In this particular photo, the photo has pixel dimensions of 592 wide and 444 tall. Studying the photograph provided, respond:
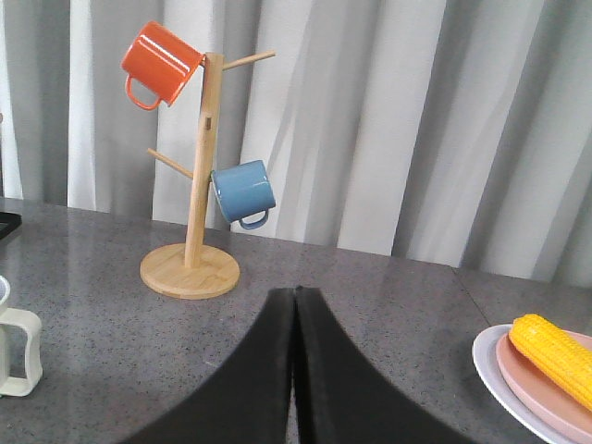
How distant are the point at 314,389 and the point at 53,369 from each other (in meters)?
0.440

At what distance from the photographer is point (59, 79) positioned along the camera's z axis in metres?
0.699

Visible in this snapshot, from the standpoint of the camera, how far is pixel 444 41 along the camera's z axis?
66.5 centimetres

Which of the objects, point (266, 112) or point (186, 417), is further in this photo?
point (266, 112)

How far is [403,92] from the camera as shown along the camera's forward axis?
665mm

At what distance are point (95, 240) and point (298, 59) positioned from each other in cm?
38.9

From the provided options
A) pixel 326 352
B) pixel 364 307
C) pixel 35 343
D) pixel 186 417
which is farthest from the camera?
pixel 364 307

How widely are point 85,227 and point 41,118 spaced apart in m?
0.189

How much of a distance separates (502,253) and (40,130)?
79.0 cm

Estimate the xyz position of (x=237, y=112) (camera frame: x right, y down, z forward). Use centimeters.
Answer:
(-9.8, -15.9, 72.0)

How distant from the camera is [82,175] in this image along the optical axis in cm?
72.1

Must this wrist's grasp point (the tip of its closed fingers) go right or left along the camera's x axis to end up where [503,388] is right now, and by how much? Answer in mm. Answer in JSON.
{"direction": "right", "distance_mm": 205}

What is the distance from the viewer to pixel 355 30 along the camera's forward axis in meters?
0.655

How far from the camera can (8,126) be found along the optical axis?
0.687 metres

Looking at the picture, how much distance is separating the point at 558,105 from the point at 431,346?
1.349 feet

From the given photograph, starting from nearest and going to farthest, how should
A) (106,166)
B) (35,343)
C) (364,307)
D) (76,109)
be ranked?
(35,343)
(364,307)
(76,109)
(106,166)

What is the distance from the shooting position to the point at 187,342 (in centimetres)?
49.0

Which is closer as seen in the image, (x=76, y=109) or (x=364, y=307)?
(x=364, y=307)

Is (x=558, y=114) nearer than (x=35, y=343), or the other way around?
(x=35, y=343)

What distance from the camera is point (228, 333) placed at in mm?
516

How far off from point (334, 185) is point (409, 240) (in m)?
0.167

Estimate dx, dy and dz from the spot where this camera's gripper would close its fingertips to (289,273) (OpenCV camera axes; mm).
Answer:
(-14, 58, 550)

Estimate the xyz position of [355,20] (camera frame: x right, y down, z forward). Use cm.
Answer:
(8.0, -27.3, 64.9)

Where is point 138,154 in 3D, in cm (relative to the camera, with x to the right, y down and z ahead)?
(-26.5, -9.5, 74.7)

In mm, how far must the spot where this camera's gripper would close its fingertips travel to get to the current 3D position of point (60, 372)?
396

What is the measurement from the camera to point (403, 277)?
0.718 m

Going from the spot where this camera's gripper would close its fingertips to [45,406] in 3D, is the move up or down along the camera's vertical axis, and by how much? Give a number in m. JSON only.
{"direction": "down", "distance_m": 0.133}
